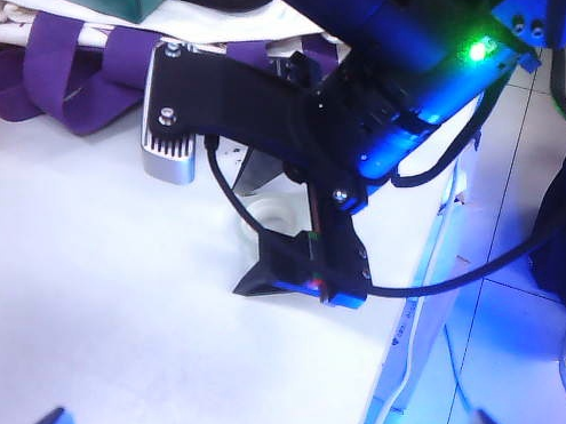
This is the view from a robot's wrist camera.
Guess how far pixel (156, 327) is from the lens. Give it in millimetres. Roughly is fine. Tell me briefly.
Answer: Its depth is about 322 millimetres.
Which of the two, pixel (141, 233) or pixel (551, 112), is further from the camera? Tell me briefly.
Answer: Pixel (551, 112) is farther.
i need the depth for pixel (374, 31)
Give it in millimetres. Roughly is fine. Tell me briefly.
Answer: 199 millimetres or so.
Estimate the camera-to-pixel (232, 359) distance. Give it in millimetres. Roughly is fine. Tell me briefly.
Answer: Pixel (232, 359) sits about 307 millimetres away.
